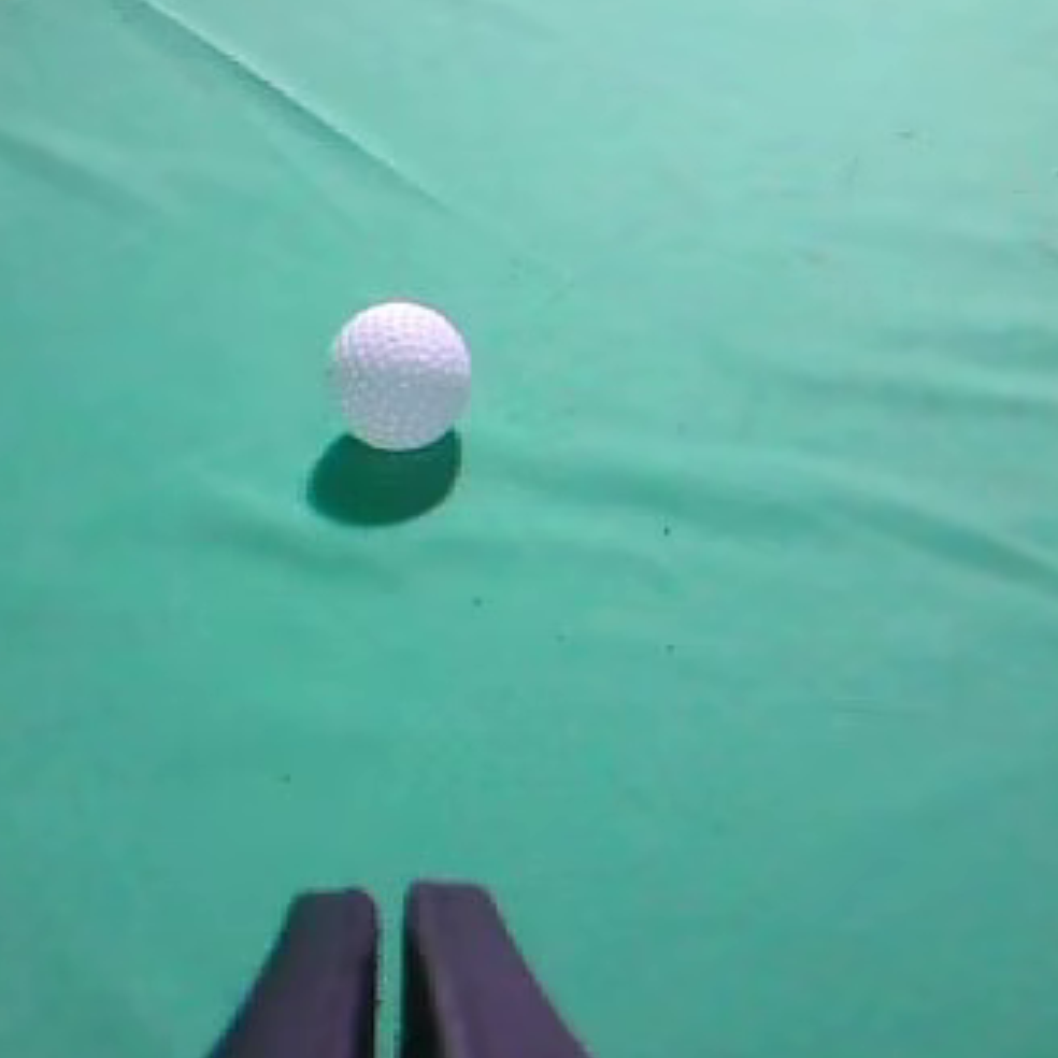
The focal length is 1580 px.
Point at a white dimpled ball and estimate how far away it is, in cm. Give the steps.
Pixel: (401, 356)
Edges: (401, 301), (401, 449)
Size in the image = 449 - 301 = 148 px
Real size: about 3.9 cm
Distance = focal length * real size / size in the image = 1580 * 3.9 / 148 = 41.6 cm
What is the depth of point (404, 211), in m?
0.531
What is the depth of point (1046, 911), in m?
0.311
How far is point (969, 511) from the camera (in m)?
0.393
